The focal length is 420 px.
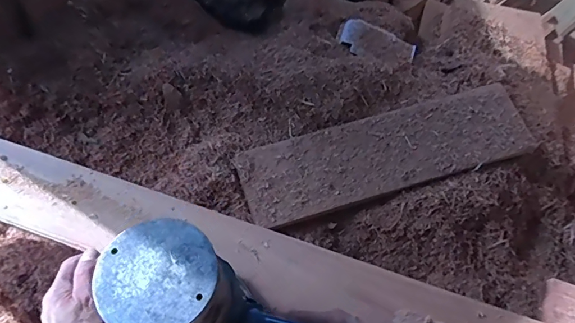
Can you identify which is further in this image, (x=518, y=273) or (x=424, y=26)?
(x=424, y=26)

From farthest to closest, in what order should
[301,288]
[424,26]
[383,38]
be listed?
1. [424,26]
2. [383,38]
3. [301,288]

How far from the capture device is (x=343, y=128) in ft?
3.152

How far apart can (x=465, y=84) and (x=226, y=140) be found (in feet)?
2.045

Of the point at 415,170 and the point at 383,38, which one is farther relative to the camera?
the point at 383,38

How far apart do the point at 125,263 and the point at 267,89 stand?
2.281 ft

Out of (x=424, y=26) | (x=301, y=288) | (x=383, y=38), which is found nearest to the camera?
(x=301, y=288)

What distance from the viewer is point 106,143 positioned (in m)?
1.014

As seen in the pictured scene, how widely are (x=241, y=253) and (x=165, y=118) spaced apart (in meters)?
0.527

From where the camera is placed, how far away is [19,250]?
926 mm

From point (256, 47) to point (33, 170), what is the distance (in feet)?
2.055

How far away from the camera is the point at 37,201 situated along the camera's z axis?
23.87 inches

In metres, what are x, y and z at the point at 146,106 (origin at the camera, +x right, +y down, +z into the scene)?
(-0.334, -0.129, 1.003)

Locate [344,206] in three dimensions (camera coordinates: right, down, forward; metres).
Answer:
(0.119, 0.095, 0.889)

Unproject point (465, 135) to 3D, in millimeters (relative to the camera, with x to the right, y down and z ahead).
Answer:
(402, -59, 958)

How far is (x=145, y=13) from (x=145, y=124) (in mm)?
331

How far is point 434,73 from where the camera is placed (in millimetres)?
1112

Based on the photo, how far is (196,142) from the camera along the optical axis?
38.02 inches

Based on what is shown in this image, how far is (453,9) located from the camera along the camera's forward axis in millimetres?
1257

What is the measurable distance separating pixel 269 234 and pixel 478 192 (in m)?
0.549

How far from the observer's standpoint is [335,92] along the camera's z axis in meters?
0.983

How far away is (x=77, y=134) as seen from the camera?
1032 millimetres

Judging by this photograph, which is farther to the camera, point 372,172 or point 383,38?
point 383,38
